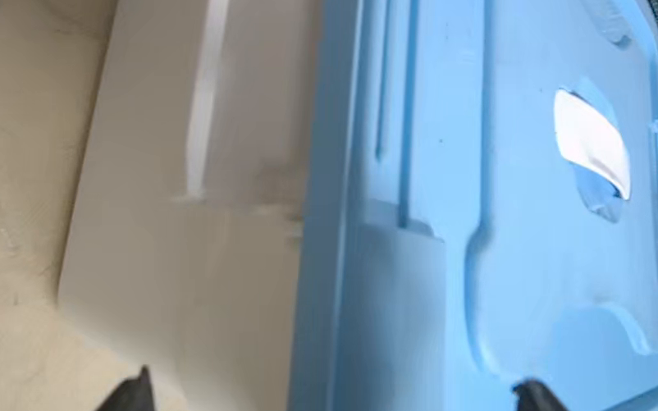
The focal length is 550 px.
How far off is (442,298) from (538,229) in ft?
0.217

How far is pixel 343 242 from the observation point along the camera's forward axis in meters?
0.108

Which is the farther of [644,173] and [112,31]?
[644,173]

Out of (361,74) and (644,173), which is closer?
(361,74)

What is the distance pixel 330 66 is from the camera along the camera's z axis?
0.114m

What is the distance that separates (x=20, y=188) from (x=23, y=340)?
0.056m

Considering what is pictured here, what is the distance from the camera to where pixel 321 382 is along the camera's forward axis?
0.107m

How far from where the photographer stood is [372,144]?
111 mm

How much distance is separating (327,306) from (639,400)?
0.739 ft

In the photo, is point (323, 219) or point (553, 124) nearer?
point (323, 219)

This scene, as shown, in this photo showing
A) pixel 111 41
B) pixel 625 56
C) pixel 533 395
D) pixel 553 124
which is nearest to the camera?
pixel 533 395

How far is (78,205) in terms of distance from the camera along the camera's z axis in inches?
9.30

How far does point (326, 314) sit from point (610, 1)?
25.7 centimetres

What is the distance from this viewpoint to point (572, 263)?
0.656 ft

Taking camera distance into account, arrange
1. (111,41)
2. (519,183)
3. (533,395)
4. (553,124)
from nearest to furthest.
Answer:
(533,395) → (519,183) → (553,124) → (111,41)

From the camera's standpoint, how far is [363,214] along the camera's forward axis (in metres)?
0.109

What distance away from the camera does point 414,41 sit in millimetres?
121

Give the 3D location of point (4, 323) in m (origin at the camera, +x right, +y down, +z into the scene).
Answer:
(-0.127, 0.041, 0.228)

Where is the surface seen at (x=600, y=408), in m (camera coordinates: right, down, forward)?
(0.104, 0.070, 0.226)

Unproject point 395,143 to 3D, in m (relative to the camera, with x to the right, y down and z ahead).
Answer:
(0.014, -0.013, 0.116)

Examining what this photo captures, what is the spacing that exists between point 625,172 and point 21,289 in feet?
0.884

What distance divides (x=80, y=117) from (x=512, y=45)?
0.186m

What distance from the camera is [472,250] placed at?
0.141 metres
